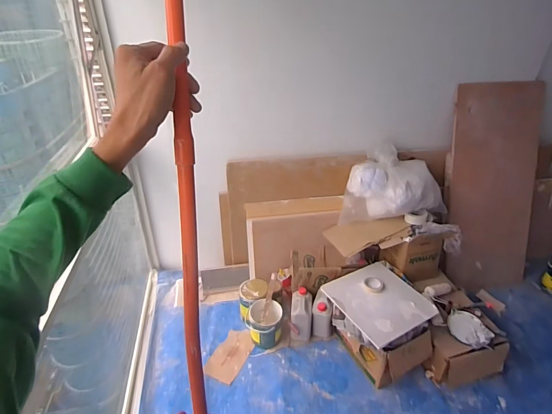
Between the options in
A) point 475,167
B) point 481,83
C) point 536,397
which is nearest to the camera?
point 536,397

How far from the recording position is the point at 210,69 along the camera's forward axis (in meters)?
1.713

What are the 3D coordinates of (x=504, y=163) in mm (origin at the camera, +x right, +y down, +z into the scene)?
(1487, -282, 2250)

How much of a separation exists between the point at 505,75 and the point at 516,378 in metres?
1.702

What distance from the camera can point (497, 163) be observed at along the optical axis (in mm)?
2255

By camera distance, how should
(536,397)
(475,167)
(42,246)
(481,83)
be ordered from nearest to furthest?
(42,246) → (536,397) → (481,83) → (475,167)

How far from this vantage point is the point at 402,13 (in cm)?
187.8

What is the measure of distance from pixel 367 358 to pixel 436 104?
149.8cm

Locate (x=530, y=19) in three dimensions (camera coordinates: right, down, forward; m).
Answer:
(1.422, -1.046, 1.934)

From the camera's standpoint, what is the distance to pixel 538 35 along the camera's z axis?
1.989 metres

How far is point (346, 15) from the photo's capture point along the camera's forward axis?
1807 mm

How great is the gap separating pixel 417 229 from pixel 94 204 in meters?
1.795

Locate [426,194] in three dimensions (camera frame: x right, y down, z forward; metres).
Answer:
(0.847, -0.069, 1.946)

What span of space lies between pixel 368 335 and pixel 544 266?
159.2cm

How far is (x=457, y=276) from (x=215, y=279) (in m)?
1.572

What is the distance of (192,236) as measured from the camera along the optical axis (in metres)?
0.439

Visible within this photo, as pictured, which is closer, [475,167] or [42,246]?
[42,246]

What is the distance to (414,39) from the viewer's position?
76.40 inches

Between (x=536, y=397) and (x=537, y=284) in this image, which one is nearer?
(x=536, y=397)

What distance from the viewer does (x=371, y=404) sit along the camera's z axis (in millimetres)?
1627

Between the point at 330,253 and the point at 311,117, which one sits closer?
the point at 311,117

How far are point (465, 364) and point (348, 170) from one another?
3.736 ft

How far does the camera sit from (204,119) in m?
1.828
